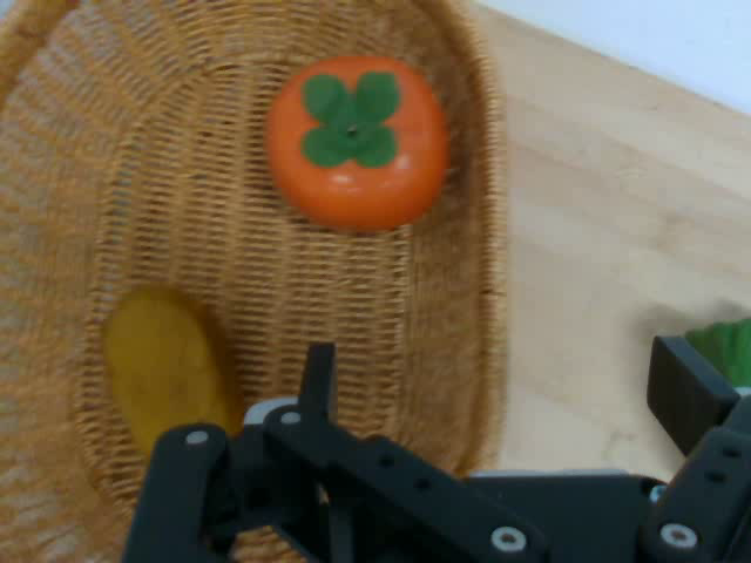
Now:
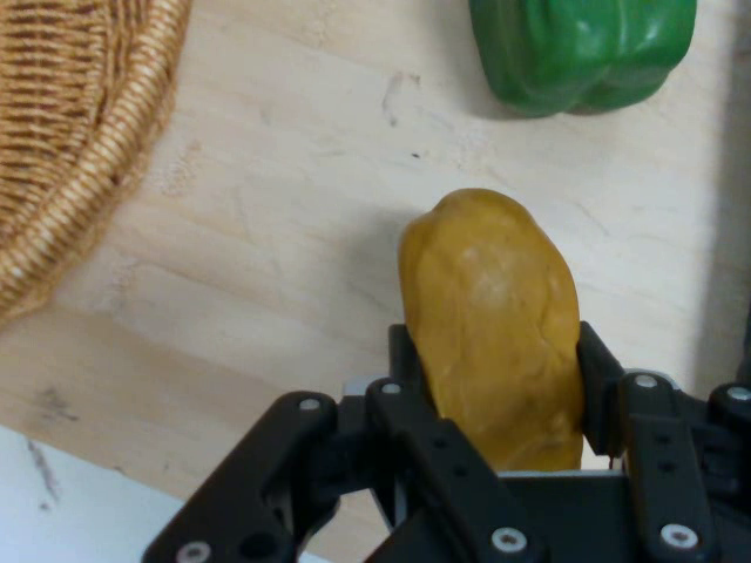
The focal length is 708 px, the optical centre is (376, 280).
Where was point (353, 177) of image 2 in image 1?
hidden
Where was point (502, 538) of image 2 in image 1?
on the gripper
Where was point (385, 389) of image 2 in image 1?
on the gripper
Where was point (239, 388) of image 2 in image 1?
out of view
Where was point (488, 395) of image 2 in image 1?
out of view
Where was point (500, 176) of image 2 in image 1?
hidden
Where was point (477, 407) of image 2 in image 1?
out of view
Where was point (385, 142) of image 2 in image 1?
hidden
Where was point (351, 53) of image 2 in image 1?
[575, 414]
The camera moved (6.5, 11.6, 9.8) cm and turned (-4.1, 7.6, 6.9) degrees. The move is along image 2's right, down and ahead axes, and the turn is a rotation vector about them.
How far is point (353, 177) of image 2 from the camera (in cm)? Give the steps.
Match in image 1: hidden, so can't triangulate
Estimated depth: about 26.2 cm
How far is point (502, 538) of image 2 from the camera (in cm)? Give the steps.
Match in image 1: it moves with the camera, so can't triangulate
Estimated depth: about 9.3 cm
